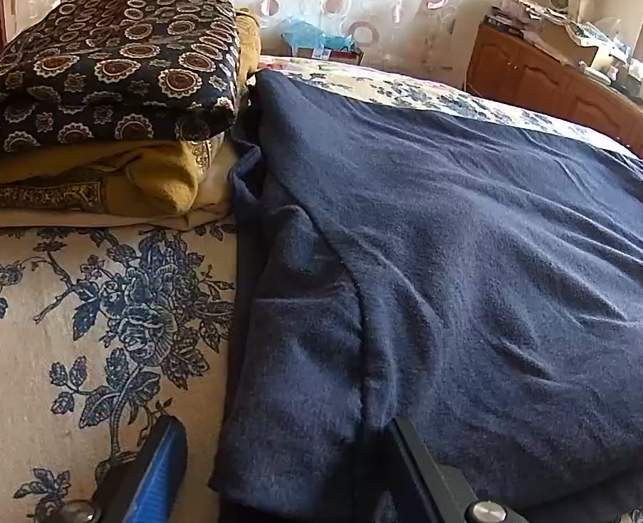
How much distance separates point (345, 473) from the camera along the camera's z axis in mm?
101

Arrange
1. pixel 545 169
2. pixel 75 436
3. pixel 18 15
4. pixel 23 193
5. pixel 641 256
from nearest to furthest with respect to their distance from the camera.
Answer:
pixel 75 436
pixel 23 193
pixel 641 256
pixel 545 169
pixel 18 15

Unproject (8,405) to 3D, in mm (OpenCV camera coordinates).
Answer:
(-96, 42, 105)

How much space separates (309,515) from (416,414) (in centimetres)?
4.1

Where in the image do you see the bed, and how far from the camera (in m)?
(92,327), 0.135 m

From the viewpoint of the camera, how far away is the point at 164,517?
85mm

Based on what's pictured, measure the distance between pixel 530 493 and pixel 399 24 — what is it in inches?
85.87

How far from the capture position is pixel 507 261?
181 mm

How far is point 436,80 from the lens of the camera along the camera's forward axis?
6.943ft

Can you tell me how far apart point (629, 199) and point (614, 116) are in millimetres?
1363

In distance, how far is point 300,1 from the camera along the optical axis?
5.746 feet

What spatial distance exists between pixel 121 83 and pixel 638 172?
1.462 feet

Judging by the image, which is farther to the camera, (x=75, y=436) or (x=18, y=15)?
(x=18, y=15)

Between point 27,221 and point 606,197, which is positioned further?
point 606,197

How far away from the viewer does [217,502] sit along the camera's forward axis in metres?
0.101

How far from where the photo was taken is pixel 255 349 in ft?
0.402

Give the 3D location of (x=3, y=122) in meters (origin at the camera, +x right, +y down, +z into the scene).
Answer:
(-0.114, -0.056, 0.125)

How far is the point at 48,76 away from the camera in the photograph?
117mm
